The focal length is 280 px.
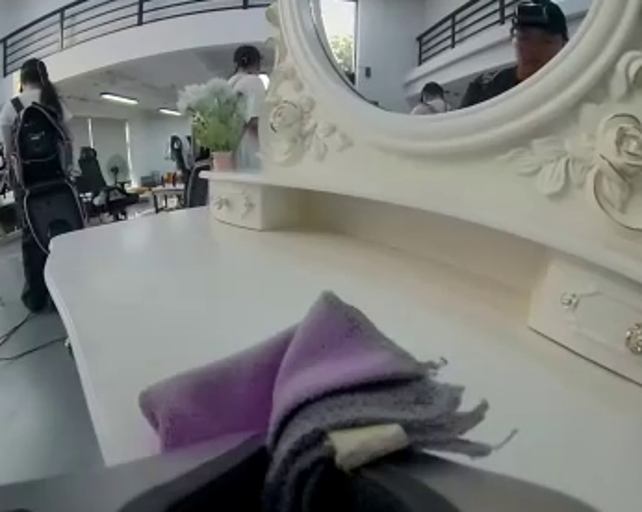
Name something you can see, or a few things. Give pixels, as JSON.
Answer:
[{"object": "cloth", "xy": [292, 366]}]

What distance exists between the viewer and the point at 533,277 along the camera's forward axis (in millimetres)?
302

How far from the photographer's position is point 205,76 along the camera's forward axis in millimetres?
3824

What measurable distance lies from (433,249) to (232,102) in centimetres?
51.8

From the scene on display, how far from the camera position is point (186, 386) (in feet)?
0.342

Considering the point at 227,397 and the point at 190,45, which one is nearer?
the point at 227,397

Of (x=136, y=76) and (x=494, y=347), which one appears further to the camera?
(x=136, y=76)

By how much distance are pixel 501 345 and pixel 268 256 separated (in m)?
0.272

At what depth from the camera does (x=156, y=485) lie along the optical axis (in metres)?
0.050

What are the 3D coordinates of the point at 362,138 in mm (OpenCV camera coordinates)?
(64, -179, 417)

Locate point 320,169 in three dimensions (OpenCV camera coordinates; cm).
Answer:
(0.0, -15.1, 48.8)

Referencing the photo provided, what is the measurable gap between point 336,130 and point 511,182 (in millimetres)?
272

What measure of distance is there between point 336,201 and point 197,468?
451 millimetres

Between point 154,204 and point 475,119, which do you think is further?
point 154,204

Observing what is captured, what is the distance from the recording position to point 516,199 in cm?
30.2

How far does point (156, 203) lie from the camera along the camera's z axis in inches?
146.78

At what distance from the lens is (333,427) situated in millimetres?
73

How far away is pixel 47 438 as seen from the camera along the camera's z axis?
24.67 inches
